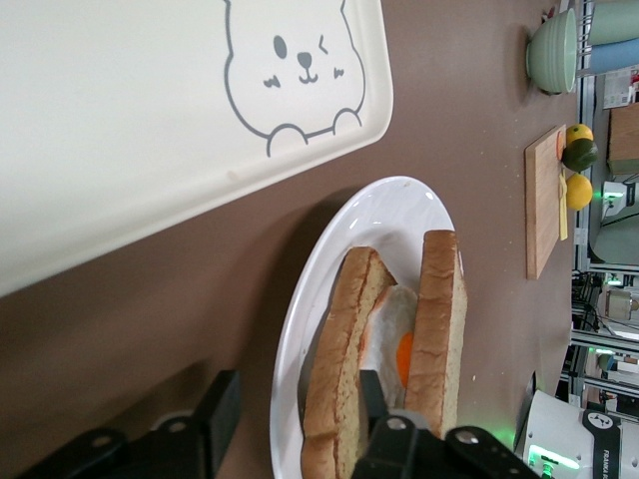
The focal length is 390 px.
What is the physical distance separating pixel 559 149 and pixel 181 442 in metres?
0.89

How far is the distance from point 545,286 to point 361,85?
2.559ft

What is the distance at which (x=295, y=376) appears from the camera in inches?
6.82

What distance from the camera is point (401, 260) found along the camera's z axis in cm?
27.0

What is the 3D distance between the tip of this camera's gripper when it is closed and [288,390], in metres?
0.005

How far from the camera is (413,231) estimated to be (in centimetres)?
26.9

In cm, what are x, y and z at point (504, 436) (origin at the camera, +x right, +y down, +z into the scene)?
(29.5, 31.3, 62.2)

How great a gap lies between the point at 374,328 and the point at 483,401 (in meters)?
0.38

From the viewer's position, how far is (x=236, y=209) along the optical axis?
0.18m

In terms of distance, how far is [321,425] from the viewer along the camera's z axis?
0.19m

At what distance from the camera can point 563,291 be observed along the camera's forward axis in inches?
42.17

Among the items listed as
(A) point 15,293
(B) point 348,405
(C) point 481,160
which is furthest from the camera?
(C) point 481,160

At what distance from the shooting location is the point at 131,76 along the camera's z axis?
0.449 ft

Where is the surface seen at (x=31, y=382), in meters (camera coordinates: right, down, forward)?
(-0.090, 0.043, 0.119)

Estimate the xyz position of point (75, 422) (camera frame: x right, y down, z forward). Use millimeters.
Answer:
(-83, 60, 129)

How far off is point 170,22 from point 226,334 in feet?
0.43

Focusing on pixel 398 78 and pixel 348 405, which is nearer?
pixel 348 405

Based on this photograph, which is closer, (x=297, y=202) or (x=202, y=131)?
(x=202, y=131)

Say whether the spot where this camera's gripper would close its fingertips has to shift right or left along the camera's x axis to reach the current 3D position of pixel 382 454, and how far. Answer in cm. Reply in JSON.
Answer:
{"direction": "right", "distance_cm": 2.5}

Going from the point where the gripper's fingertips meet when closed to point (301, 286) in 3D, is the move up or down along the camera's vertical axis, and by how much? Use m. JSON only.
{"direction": "up", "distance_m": 0.044}

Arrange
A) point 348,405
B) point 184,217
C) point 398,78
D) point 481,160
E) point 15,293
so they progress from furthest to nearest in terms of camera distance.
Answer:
point 481,160 → point 398,78 → point 348,405 → point 184,217 → point 15,293

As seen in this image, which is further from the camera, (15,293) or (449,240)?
(449,240)

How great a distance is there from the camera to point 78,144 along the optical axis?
0.12 meters

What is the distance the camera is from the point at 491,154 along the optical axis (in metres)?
0.48

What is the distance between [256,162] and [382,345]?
0.415ft

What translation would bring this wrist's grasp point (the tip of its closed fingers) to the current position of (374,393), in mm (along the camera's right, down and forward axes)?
(29, -9, -27)

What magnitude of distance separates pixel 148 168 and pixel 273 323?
0.10 metres
